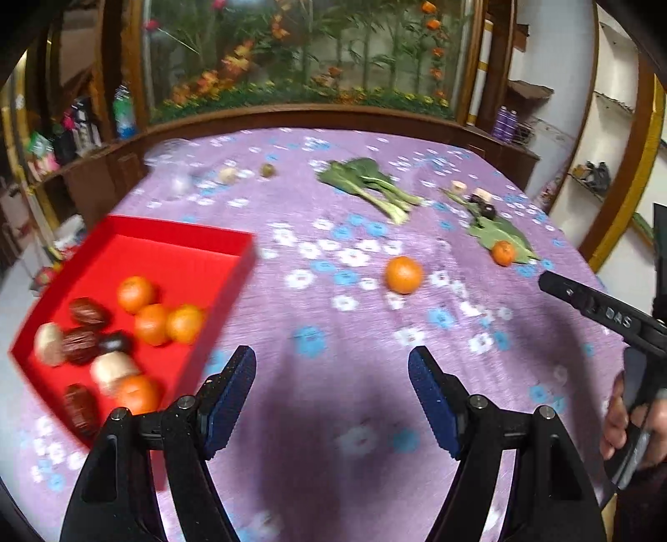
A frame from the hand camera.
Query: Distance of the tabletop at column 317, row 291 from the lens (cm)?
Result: The z-distance from the camera to the tabletop at column 317, row 291 is 23.3 cm.
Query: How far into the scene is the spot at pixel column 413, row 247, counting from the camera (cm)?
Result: Relative to the camera, the spot at pixel column 413, row 247 sits at a depth of 26.3 cm.
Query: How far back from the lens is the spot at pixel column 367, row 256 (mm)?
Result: Measured from the camera, the spot at pixel column 367, row 256 is 265 mm away.
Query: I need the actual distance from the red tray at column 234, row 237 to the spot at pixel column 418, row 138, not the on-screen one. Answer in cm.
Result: Measured point to point, the red tray at column 234, row 237 and the spot at pixel column 418, row 138 are 135.3 cm apart.
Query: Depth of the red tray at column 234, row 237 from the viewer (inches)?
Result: The camera is separated from the red tray at column 234, row 237 by 9.4 in.
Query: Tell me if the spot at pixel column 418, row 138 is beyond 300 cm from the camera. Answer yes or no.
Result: no
